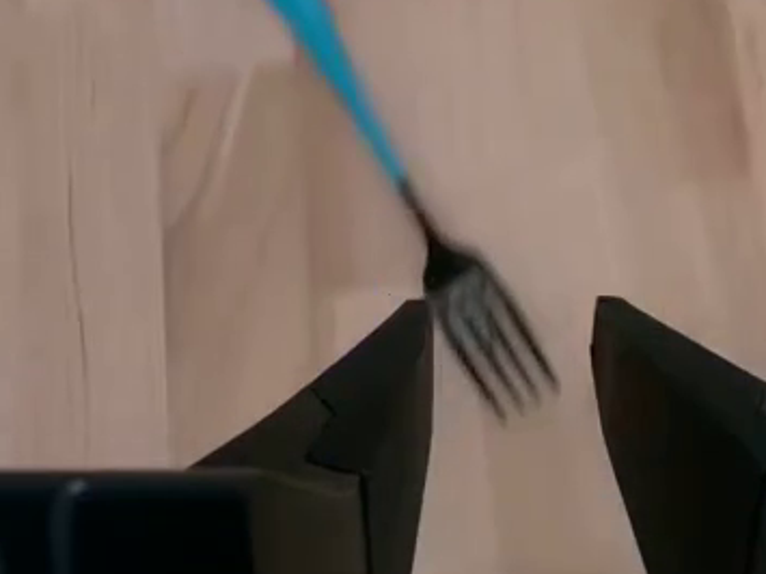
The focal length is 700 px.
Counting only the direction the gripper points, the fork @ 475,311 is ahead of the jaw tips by 3.4 in.
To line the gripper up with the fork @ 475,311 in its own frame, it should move 0.2 in to the left and 1.8 in down.
